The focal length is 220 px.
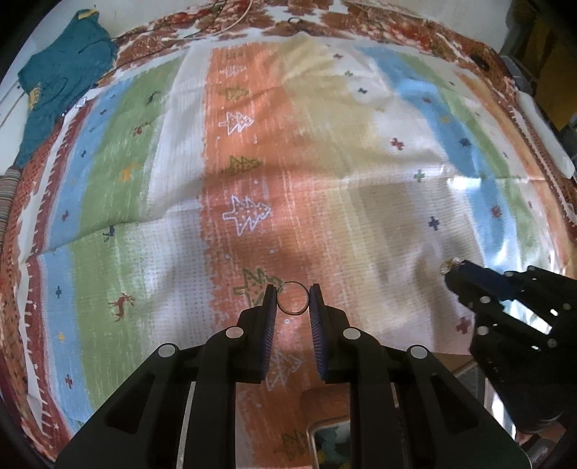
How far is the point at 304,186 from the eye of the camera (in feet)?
0.669

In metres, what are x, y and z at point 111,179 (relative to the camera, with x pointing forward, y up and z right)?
(0.203, 0.073, -0.228)

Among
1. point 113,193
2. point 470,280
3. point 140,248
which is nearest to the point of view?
point 470,280

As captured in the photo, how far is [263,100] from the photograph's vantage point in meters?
0.254

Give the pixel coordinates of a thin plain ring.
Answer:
(293, 313)

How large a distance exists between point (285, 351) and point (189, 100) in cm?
33.4

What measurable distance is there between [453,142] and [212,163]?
342 mm

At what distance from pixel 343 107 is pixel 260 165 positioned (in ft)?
0.474

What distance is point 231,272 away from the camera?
181 mm

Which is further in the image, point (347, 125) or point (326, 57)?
point (326, 57)

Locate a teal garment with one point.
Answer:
(61, 86)

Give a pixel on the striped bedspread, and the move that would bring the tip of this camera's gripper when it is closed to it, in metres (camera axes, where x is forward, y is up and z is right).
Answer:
(324,162), offset (0.087, 0.112, 0.033)

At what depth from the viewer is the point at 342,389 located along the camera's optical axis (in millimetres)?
153

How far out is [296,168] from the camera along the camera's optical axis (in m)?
0.215

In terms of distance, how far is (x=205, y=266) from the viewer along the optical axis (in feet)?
0.592

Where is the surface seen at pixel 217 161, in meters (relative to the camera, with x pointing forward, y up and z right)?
(0.221, 0.084, -0.081)

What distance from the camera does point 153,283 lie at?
169 millimetres

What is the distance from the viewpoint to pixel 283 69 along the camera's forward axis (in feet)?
0.929

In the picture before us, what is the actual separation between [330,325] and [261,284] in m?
0.106

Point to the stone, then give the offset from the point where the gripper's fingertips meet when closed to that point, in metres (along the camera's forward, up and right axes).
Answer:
[447, 266], offset (0.021, 0.011, 0.130)

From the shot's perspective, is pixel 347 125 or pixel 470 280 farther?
pixel 347 125
